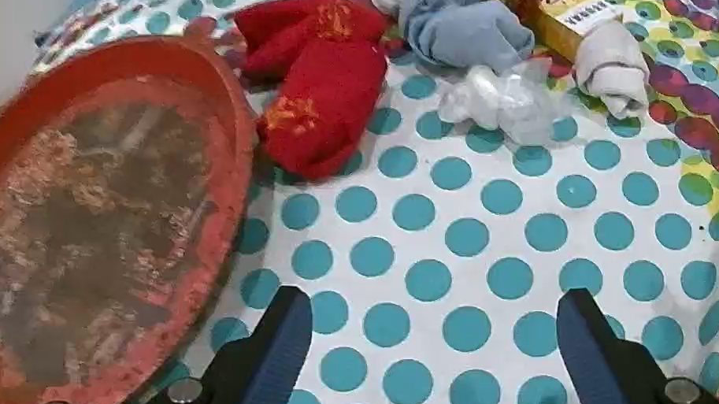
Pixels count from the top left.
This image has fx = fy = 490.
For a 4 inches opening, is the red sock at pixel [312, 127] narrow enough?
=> Yes
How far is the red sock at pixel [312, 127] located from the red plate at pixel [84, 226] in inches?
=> Around 7.5 inches, point to point.
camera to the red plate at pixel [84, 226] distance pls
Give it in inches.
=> Somewhere near 10.8 inches.
